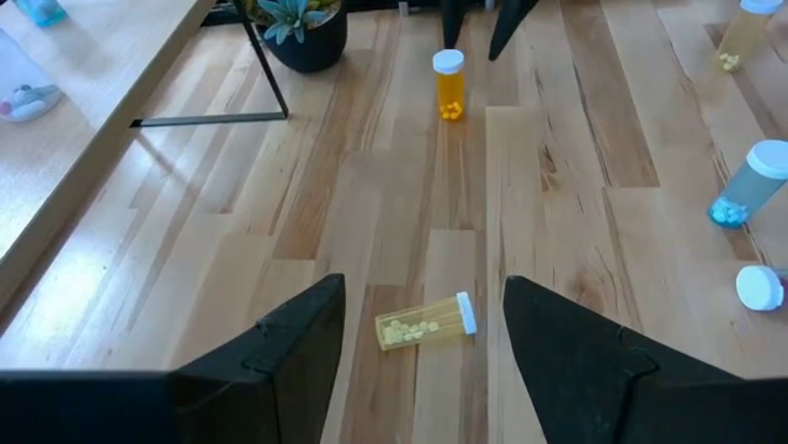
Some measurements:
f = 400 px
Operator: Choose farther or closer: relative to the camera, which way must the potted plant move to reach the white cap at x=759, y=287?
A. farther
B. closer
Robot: B
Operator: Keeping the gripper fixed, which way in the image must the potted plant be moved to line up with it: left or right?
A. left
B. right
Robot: B
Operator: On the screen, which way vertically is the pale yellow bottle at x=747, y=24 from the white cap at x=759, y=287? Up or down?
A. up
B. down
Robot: A
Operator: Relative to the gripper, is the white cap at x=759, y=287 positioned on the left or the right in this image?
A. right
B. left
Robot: A
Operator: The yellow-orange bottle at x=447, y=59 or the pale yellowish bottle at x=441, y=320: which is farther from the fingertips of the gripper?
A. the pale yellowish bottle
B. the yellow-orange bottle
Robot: B
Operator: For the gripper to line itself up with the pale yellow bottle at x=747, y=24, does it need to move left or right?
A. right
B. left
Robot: A
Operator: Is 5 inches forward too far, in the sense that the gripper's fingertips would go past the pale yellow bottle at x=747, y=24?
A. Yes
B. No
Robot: B
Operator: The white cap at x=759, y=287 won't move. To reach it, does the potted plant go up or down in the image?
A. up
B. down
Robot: B
